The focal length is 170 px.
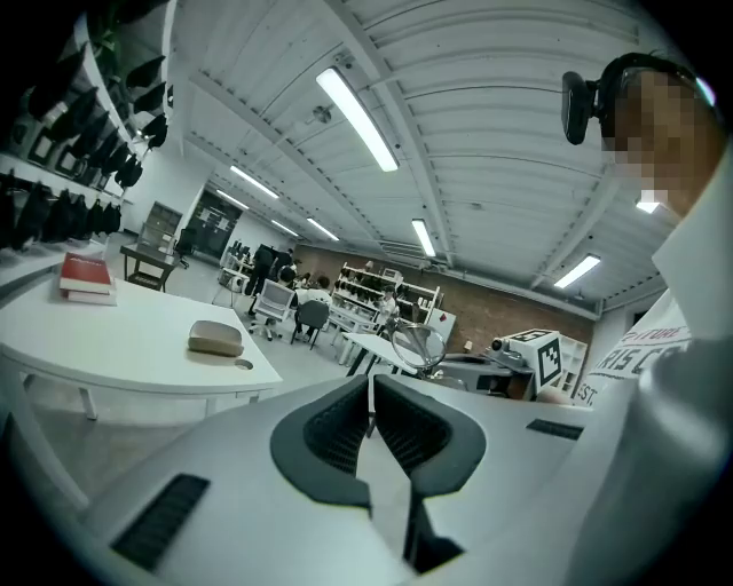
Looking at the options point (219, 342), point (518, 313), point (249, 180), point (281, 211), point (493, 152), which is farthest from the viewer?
point (281, 211)

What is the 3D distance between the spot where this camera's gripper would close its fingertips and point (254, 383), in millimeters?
453

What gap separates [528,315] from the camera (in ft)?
10.039

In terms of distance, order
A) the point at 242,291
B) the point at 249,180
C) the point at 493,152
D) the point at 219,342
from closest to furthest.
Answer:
the point at 219,342 < the point at 493,152 < the point at 249,180 < the point at 242,291

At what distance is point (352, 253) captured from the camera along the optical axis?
4.821 meters

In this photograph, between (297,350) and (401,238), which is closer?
(297,350)

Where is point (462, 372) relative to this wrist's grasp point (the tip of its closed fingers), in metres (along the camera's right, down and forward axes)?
(0.101, 0.041, 0.065)

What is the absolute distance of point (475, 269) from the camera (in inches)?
150.86

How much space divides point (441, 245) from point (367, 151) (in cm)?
243.9

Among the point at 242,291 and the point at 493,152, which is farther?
the point at 242,291

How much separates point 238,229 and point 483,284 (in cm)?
637.8

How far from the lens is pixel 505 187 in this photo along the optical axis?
4.952ft

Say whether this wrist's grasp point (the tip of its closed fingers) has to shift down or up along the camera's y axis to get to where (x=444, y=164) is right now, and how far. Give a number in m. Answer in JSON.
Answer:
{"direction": "up", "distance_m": 1.532}

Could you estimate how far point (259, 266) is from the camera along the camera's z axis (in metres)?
3.664

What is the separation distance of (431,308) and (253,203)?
17.833 feet

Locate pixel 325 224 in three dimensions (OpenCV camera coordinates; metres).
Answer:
(-1.136, -1.822, 4.486)

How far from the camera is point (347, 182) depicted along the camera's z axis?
108.75 inches

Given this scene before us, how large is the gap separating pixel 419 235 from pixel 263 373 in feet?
9.681

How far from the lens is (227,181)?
11.658ft

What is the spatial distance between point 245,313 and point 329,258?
2730mm

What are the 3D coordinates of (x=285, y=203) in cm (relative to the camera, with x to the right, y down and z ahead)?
(-220.8, -239.5, 413.9)

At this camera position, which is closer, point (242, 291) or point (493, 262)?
point (493, 262)

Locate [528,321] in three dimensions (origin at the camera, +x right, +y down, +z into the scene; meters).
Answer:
(3.608, 0.665, 3.033)

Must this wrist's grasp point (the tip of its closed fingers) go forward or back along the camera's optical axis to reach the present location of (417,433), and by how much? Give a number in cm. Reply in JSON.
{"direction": "back", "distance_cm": 4.3}

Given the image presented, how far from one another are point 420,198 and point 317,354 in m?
2.933

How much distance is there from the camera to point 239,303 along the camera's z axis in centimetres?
300.0

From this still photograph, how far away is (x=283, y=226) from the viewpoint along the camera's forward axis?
175.40 inches
